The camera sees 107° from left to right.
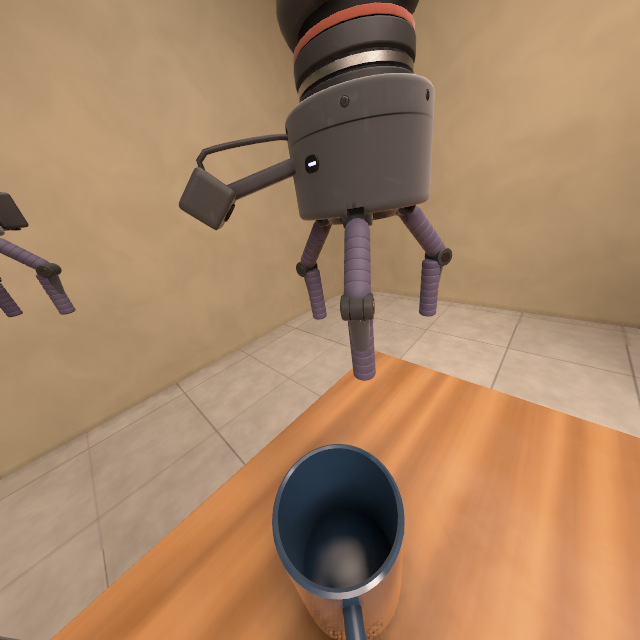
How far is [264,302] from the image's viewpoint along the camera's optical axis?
2509 millimetres

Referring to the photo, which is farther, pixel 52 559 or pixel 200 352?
pixel 200 352

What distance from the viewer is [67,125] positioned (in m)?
1.329

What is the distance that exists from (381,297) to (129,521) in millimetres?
2855

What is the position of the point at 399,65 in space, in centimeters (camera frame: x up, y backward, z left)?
(11.9, -11.1, -3.7)

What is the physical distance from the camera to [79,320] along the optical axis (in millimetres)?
1524

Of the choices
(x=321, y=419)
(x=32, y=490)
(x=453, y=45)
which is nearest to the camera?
(x=321, y=419)

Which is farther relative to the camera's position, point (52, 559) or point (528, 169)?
point (528, 169)

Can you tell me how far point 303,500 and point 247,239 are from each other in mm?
2319

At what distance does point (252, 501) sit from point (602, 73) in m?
2.767

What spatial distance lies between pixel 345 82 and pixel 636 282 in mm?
2773

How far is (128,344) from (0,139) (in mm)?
1230

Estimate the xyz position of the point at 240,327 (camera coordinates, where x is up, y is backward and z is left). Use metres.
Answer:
(-0.075, -2.365, 0.793)

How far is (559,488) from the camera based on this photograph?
0.232 metres

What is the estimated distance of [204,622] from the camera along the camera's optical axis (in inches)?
7.41

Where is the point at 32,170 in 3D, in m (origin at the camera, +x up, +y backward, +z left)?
(0.804, -1.275, 1.547)

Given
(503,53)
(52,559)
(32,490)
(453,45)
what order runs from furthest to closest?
(453,45), (503,53), (32,490), (52,559)

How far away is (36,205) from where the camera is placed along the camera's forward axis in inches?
51.50

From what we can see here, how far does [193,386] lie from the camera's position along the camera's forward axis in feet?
6.419

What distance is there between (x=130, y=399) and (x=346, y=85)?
236.0 cm

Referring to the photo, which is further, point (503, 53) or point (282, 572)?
point (503, 53)

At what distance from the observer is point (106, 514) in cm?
114.7

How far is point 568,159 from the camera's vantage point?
5.515ft
